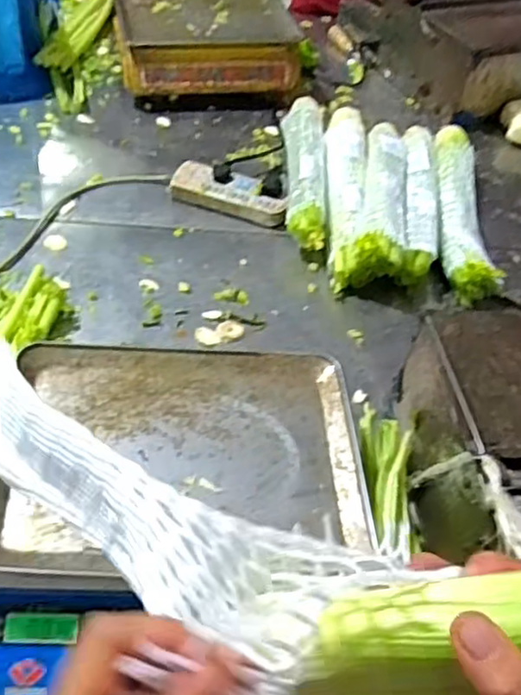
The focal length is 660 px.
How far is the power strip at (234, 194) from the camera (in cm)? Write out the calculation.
Endpoints: (172, 175), (286, 211)
Real size: about 18.7 cm
Size in the image = sqrt((286 - 172)^2 + (211 - 175)^2) = 120 px
Distance from the camera = focal length * real size / size in the image = 660 * 18.7 / 120 = 102.8 cm
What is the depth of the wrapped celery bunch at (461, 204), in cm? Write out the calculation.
Endpoints: (439, 129), (480, 301)
Real size: about 27.6 cm
Size in the image = sqrt((480 - 439)^2 + (301 - 129)^2) = 177 px
Distance from the camera = focal length * real size / size in the image = 660 * 27.6 / 177 = 102.9 cm
